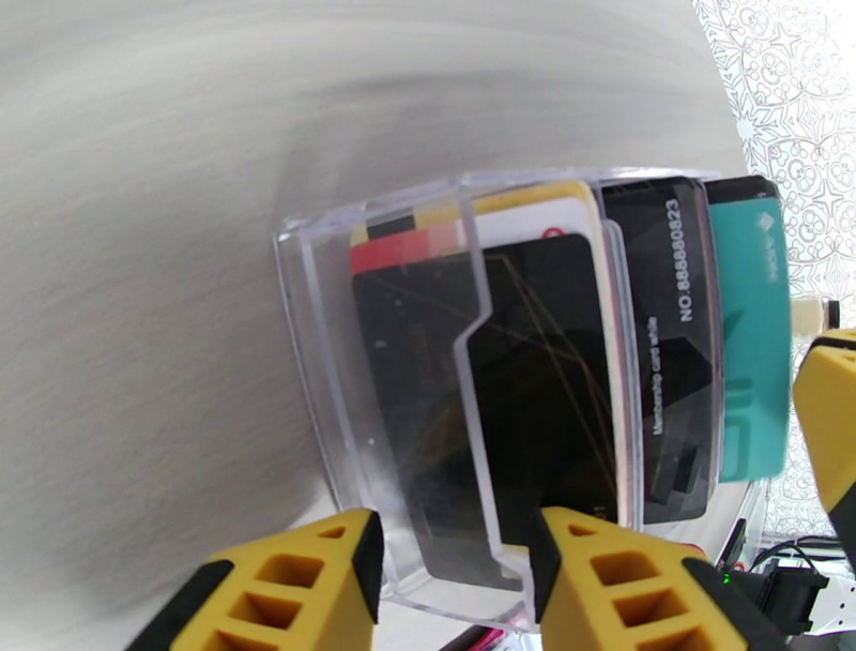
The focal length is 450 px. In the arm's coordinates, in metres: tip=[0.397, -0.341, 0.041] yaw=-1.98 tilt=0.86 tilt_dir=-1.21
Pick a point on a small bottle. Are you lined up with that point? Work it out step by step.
Small bottle: pixel (815, 315)
Going straight down, the gripper lands at: (439, 536)
Gap right in the image ≈ 0.424 m
Gap up in the image ≈ 0.073 m
Image right, in the arm's axes = (cos(yaw), sin(yaw)) = (cos(-1.98), sin(-1.98)) = (-0.398, -0.917)
Image up, in the arm's axes = (-sin(yaw), cos(yaw)) = (0.917, -0.398)
Move = gap right · image right + gap up · image up = 0.424 · (-0.398, -0.917) + 0.073 · (0.917, -0.398) = (-0.102, -0.418) m
Target = tip + move = (0.397, -0.341) + (-0.102, -0.418) = (0.295, -0.759) m
Length of the move = √((-0.102)² + (-0.418)²) = 0.430 m
Lined up (within 0.02 m)? 0.430 ≥ 0.02, so no
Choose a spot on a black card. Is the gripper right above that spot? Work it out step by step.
Black card: pixel (661, 215)
Going straight down, the gripper lands at: (439, 536)
Gap right in the image ≈ 0.027 m
Gap up in the image ≈ 0.071 m
Image right, in the arm's axes = (cos(yaw), sin(yaw)) = (cos(-1.98), sin(-1.98)) = (-0.398, -0.917)
Image up, in the arm's axes = (-sin(yaw), cos(yaw)) = (0.917, -0.398)
Move = gap right · image right + gap up · image up = 0.027 · (-0.398, -0.917) + 0.071 · (0.917, -0.398) = (0.054, -0.053) m
Target = tip + move = (0.397, -0.341) + (0.054, -0.053) = (0.451, -0.394) m
Length of the move = √(0.054² + (-0.053)²) = 0.076 m
Lined up (within 0.02 m)? 0.076 ≥ 0.02, so no
